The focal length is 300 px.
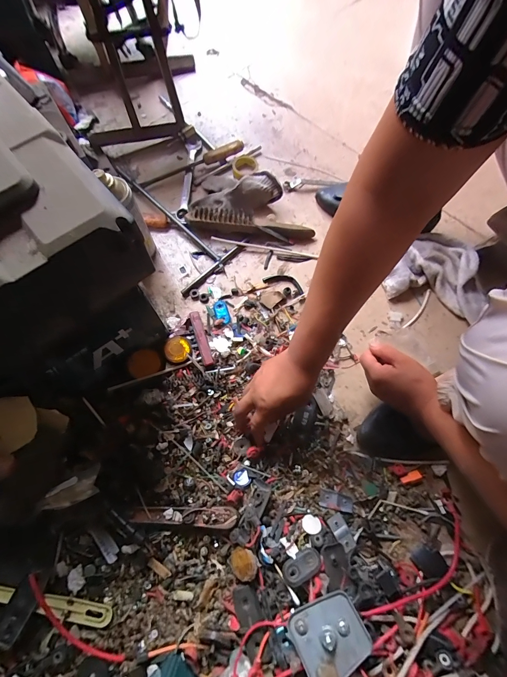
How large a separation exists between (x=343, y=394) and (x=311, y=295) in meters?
0.23

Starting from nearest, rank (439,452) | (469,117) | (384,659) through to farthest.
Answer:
1. (469,117)
2. (384,659)
3. (439,452)

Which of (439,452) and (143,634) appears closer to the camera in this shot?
(143,634)

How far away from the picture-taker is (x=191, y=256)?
0.60 m

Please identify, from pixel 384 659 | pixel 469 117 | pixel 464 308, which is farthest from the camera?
pixel 464 308

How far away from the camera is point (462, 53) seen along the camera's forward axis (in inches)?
7.25

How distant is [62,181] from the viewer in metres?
0.30

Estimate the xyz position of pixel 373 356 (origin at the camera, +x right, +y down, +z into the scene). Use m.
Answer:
(0.179, 0.026, 0.454)

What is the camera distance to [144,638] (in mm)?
388

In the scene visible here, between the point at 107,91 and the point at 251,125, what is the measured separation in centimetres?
39.1

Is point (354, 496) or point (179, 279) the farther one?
point (179, 279)

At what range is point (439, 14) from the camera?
7.57 inches

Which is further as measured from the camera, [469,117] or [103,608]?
[103,608]

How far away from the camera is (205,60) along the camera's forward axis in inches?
33.63

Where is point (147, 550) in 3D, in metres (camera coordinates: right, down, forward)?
(-0.146, 0.291, 0.418)

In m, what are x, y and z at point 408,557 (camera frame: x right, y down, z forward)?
(0.217, 0.307, 0.426)

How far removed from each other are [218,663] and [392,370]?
429 millimetres

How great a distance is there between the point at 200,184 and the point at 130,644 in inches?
30.62

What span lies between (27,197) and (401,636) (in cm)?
63.1

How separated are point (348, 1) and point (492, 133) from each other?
1244 millimetres

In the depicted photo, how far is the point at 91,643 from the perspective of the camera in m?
0.37

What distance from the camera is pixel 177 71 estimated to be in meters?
0.82

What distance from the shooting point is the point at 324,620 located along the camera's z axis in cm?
35.7
